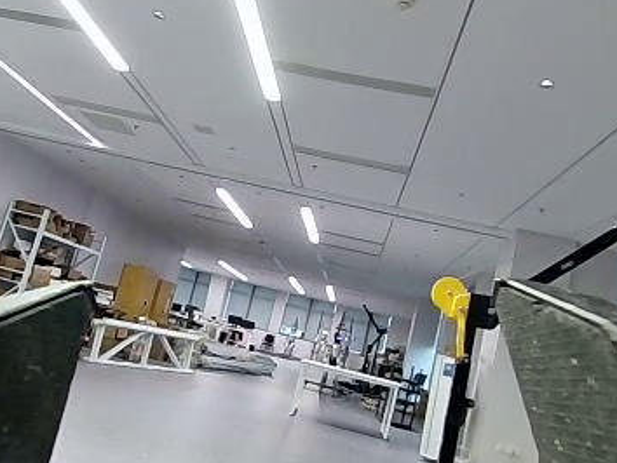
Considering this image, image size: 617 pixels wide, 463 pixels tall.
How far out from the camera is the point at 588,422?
0.071 meters

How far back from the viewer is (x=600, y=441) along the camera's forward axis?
2.70 inches

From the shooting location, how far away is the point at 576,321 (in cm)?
7.4

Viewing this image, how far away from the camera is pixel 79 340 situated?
8.9cm

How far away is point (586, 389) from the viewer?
0.072 m

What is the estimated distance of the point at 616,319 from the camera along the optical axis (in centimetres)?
7.0

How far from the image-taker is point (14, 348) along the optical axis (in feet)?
0.232

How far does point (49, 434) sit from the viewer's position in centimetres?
7.8
